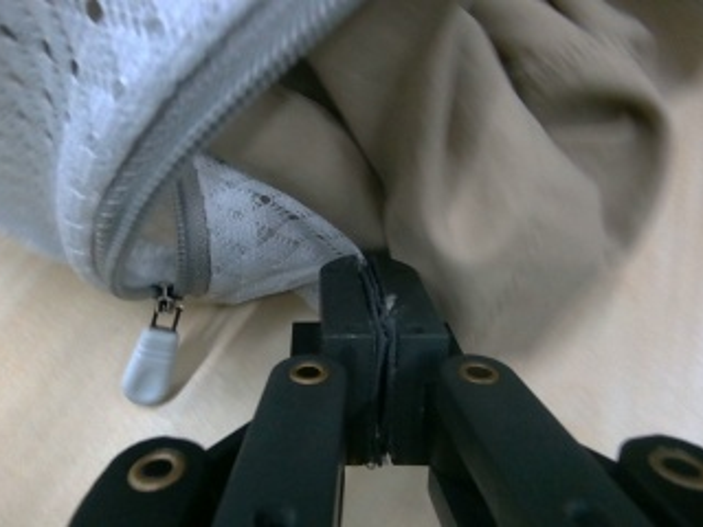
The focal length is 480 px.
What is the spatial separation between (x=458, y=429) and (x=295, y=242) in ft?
0.145

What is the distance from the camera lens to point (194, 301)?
10.5 cm

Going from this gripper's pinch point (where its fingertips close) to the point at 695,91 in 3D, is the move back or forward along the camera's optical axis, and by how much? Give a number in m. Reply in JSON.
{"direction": "forward", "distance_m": 0.033}

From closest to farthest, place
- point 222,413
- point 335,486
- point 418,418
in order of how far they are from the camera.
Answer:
point 335,486, point 418,418, point 222,413

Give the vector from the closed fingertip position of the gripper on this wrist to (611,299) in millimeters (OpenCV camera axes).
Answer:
(61, 1, 8)

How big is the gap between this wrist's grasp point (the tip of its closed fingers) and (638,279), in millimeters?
70

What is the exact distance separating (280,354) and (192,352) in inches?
0.91

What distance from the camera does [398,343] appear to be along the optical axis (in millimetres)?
75

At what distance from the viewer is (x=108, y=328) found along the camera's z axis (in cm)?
11.4

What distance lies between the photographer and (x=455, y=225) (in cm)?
9.1

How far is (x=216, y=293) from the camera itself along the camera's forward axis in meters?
0.094

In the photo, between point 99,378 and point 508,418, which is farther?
point 99,378

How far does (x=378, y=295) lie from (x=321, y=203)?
0.067ft

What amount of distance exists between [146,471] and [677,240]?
13.5 centimetres

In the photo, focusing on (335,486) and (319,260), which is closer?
(335,486)

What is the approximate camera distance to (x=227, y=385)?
0.360 ft

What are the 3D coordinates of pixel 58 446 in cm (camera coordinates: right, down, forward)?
(-6.6, 4.1, 10.3)

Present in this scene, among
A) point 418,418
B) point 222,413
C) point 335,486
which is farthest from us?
point 222,413

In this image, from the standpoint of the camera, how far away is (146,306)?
109mm

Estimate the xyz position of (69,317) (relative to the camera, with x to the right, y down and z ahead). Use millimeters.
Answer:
(-70, 13, 114)

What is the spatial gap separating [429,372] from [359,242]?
31 millimetres

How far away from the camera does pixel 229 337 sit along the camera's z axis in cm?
11.0

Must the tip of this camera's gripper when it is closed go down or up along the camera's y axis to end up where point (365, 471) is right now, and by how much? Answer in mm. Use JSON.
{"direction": "down", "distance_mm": 34}

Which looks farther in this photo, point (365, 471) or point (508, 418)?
point (365, 471)

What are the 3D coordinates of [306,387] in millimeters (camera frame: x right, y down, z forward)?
(-6, 17, 66)

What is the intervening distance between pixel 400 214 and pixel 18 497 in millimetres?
102

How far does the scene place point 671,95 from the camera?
0.479 ft
